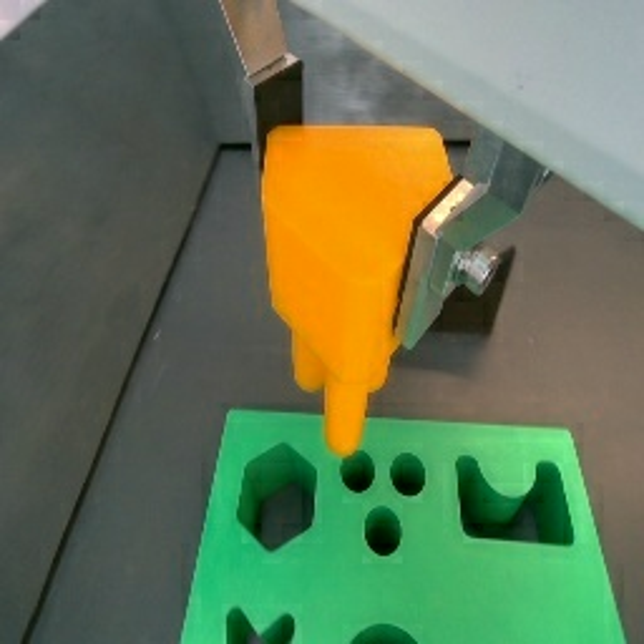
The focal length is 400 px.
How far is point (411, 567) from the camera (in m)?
0.221
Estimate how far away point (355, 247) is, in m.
0.124
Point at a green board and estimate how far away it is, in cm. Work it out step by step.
Position in the image: (454, 534)
Opposite edges: (205, 527), (594, 527)
Span in the image = 594 - 205 = 389 px
Physical span ≈ 22.8 cm
Depth = focal length * physical span / span in the image = 400 * 22.8 / 389 = 23.4 cm
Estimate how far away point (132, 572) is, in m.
0.281
